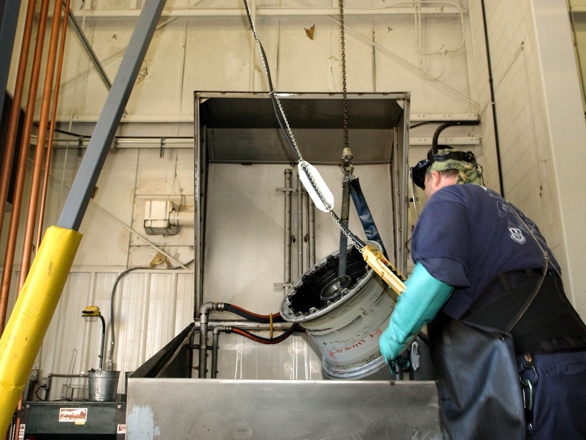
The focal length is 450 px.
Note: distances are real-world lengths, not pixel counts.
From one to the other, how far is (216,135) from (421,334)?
2.10 metres

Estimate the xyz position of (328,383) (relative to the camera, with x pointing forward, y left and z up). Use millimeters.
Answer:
(1560, -121, -565)

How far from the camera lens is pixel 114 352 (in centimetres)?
384

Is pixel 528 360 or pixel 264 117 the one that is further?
pixel 264 117

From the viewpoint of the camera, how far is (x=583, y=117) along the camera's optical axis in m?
3.02

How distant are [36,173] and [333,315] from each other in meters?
2.33

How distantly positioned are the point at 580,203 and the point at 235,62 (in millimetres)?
3257

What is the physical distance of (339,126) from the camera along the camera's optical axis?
11.2ft

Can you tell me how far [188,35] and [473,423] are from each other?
444cm

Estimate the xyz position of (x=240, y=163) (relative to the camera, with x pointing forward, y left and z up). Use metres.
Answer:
(3.65, 0.43, 0.45)

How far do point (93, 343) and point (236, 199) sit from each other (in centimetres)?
179

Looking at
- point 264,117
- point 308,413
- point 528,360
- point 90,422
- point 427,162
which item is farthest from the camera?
point 264,117

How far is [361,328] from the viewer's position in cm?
232

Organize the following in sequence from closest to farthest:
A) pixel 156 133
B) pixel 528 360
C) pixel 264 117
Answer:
pixel 528 360 → pixel 264 117 → pixel 156 133

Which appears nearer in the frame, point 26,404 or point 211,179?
point 26,404

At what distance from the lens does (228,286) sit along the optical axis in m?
3.42

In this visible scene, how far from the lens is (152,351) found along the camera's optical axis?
3.83 m

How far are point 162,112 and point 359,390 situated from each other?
11.8 ft

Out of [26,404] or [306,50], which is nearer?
[26,404]

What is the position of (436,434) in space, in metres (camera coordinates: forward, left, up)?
(1.55, -0.49, -0.73)

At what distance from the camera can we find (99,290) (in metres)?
3.99

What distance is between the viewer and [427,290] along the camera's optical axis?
1354mm

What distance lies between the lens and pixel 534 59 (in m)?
3.26
